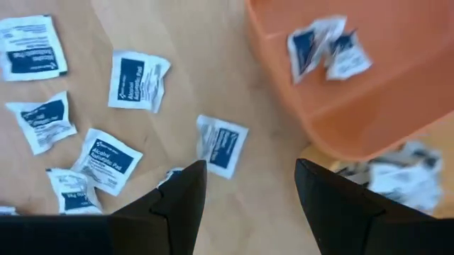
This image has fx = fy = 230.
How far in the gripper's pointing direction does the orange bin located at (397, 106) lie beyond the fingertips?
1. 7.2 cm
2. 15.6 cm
1
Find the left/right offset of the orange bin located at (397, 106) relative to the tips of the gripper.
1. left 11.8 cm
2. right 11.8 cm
2
